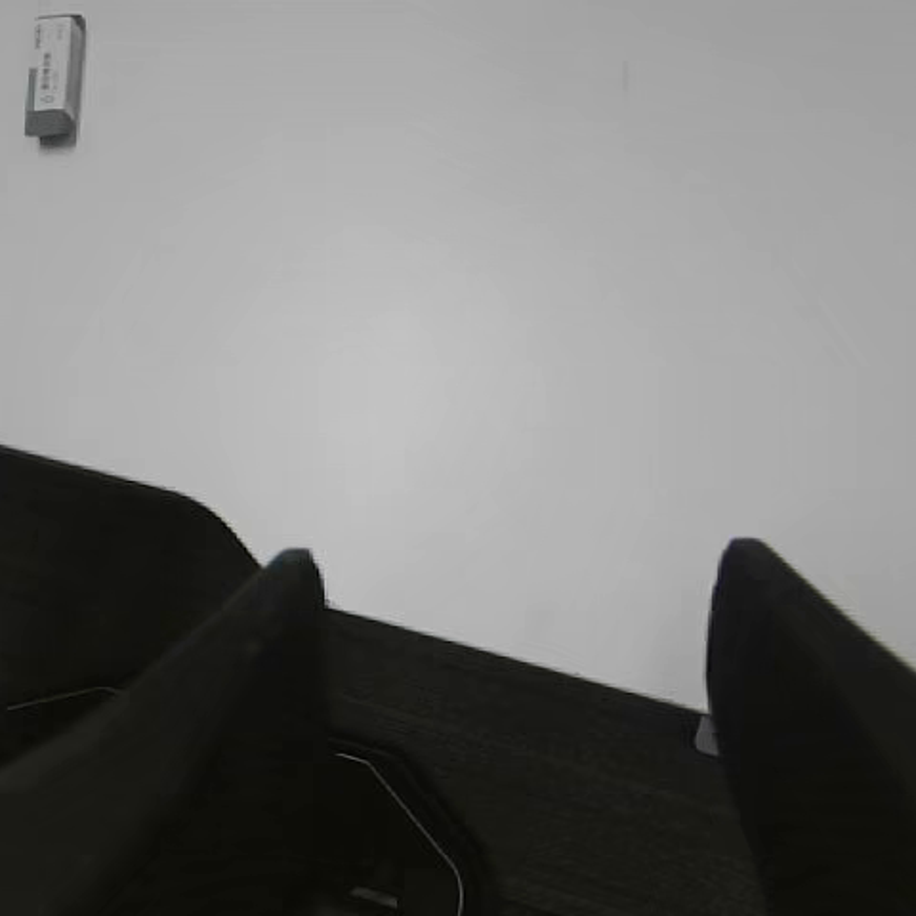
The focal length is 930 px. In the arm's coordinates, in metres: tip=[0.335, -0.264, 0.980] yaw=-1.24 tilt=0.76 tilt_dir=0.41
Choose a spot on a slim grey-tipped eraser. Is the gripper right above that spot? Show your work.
Slim grey-tipped eraser: pixel (54, 81)
Where the gripper would land: (565, 727)
Gap right in the picture ≈ -0.191 m
Gap up in the picture ≈ 0.235 m
Picture right, in the arm's axes = (cos(yaw), sin(yaw)) = (cos(-1.24), sin(-1.24)) = (0.325, -0.946)
Picture up, in the arm's axes = (-sin(yaw), cos(yaw)) = (0.946, 0.325)
Move = gap right × picture right + gap up × picture up = -0.191 × (0.325, -0.946) + 0.235 × (0.946, 0.325) = (0.160, 0.257) m
Goal = tip + move = (0.335, -0.264) + (0.160, 0.257) = (0.495, -0.007) m
Distance to move = √(0.160² + 0.257²) = 0.303 m
Lined up (within 0.02 m)? 0.303 ≥ 0.02, so no
